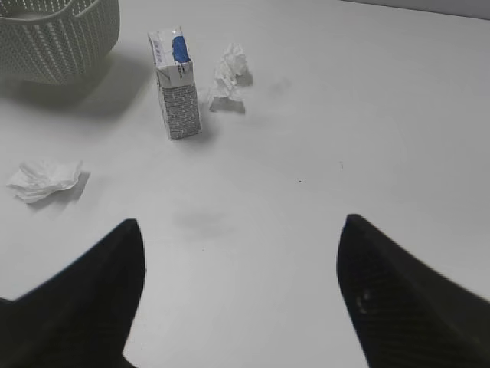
Question: What's the spacing between the jaw tips and the basket @ column 53, row 47? Answer in millimeters. Tell me briefly.
Answer: 363 mm, roughly.

